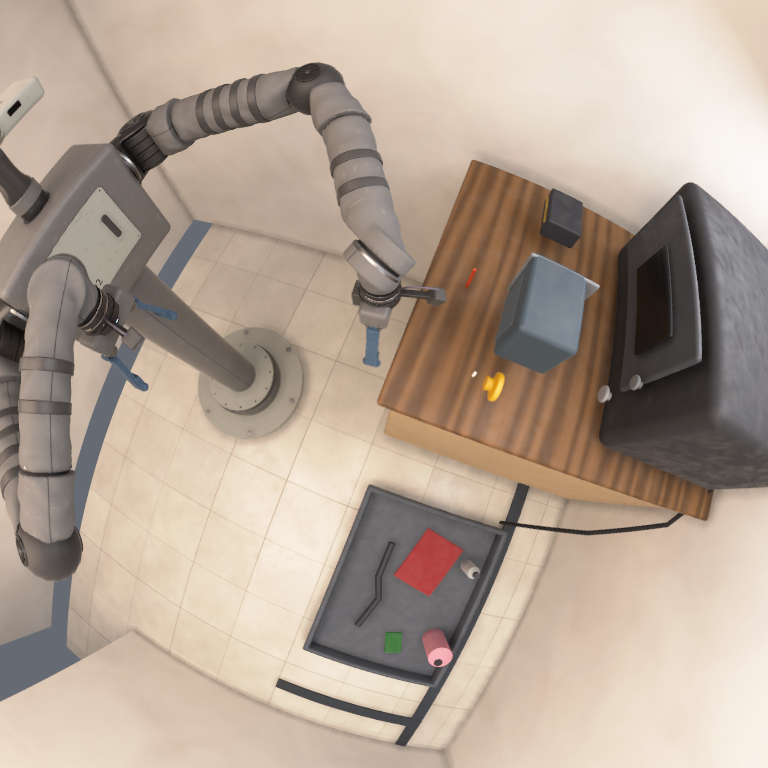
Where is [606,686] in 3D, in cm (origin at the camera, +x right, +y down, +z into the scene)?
(70.1, 95.3, 62.9)

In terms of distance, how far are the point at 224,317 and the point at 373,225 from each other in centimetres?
150.6

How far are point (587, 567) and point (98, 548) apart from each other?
2454 millimetres

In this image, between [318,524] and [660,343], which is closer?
[660,343]

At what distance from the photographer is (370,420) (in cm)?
156.2

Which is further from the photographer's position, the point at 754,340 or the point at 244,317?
the point at 244,317

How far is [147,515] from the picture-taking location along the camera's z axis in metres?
1.410

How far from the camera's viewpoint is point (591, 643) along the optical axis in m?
0.822

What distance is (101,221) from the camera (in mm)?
420

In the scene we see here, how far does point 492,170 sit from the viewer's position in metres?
0.846

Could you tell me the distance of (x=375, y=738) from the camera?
1.151m

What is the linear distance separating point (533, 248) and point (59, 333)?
95.4 centimetres

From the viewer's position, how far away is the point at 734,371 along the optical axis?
13.61 inches

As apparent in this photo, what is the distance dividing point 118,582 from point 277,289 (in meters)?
1.884

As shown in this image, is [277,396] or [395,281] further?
[277,396]

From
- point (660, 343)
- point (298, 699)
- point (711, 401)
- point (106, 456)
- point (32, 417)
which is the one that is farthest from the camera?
point (106, 456)

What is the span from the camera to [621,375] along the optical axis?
1.922 ft

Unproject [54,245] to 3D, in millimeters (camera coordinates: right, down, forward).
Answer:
(-533, -224, 347)

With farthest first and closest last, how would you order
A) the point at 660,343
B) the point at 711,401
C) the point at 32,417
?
the point at 660,343
the point at 711,401
the point at 32,417

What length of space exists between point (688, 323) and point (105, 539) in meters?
2.455

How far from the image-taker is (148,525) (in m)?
1.398

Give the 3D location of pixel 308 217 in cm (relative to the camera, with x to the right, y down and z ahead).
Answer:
(-36.2, -79.8, 150.6)

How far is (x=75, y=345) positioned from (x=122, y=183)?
4.611 feet
